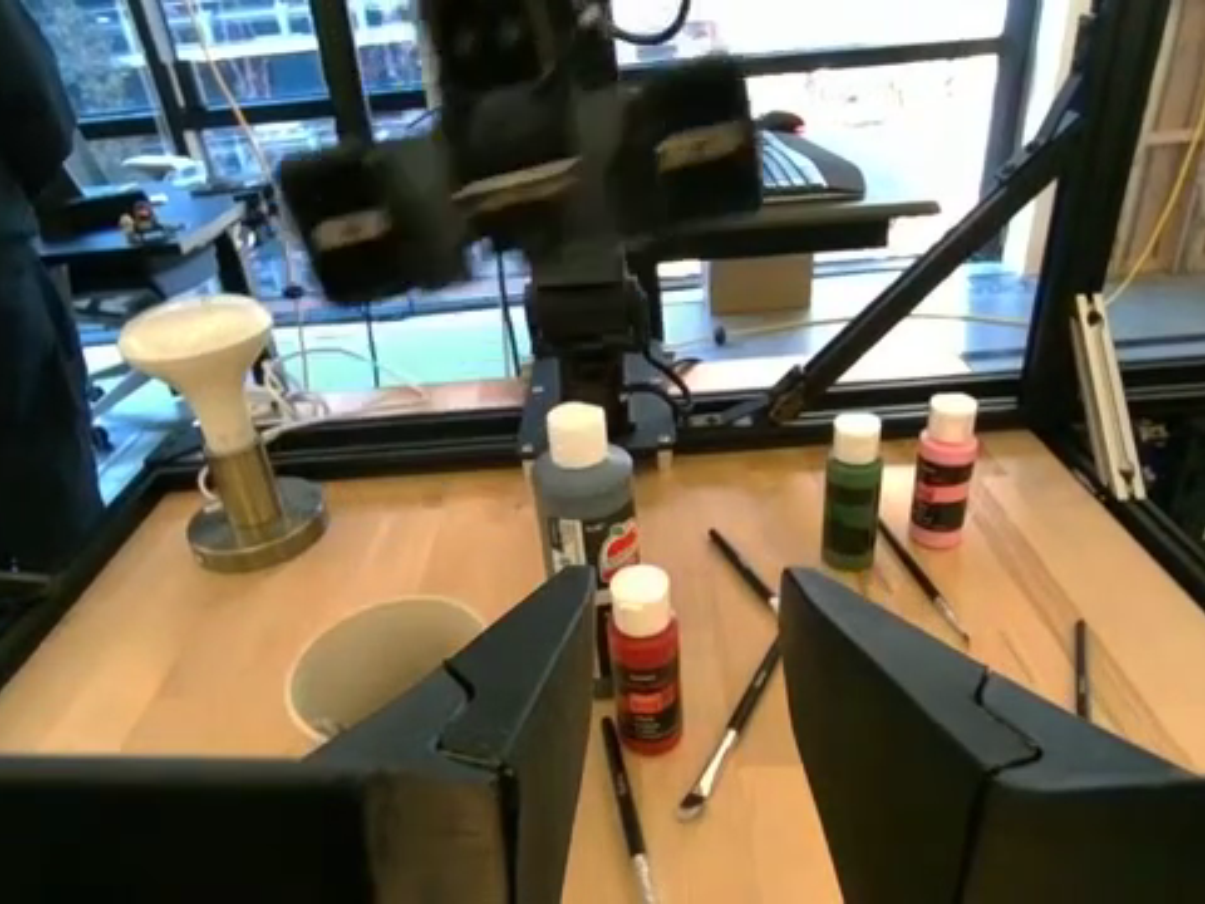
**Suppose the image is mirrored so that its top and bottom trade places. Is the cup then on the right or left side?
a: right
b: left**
b

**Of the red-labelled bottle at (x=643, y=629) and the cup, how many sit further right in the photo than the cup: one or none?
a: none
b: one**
b

